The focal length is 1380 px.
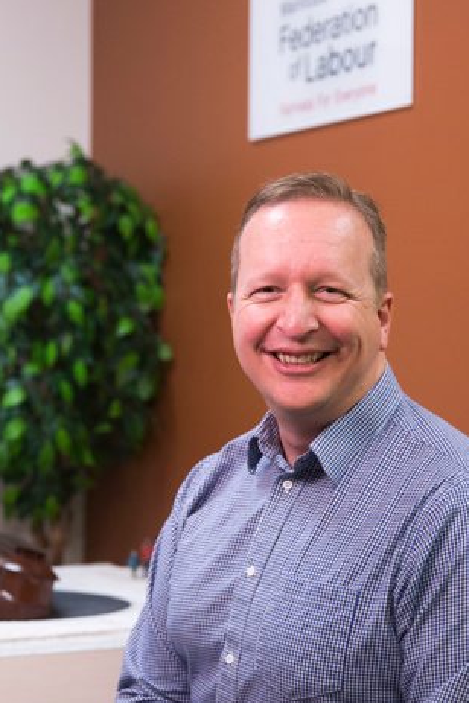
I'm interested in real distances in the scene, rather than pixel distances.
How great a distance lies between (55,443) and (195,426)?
360mm

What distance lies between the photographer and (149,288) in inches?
142

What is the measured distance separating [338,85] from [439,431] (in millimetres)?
1475

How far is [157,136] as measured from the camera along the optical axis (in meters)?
3.72

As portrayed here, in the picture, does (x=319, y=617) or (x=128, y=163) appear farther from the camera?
(x=128, y=163)

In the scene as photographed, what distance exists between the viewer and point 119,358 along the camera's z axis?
3.57 meters

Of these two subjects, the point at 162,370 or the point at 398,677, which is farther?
the point at 162,370

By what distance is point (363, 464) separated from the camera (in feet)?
5.47

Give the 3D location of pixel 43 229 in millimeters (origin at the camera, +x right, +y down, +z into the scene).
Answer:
(-485, -310, 3512)

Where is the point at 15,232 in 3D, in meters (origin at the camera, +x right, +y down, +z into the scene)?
(-0.56, -0.31, 3.55)

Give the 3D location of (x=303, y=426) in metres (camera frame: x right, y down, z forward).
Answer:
(0.09, 0.09, 1.73)

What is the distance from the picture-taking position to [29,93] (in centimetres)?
398

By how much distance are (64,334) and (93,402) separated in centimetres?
23

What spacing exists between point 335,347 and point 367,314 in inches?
2.3

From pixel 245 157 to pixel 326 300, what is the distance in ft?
5.49

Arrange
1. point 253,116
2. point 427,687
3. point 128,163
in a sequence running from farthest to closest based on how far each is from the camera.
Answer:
point 128,163 > point 253,116 > point 427,687

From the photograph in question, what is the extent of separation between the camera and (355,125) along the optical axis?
2.95 m

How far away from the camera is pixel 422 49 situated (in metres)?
2.75

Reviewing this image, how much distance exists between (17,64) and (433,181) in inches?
66.2

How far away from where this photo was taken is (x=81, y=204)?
3546 millimetres

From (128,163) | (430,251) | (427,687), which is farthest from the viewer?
(128,163)

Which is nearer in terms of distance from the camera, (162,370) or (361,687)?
(361,687)

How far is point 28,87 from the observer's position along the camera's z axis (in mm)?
3985
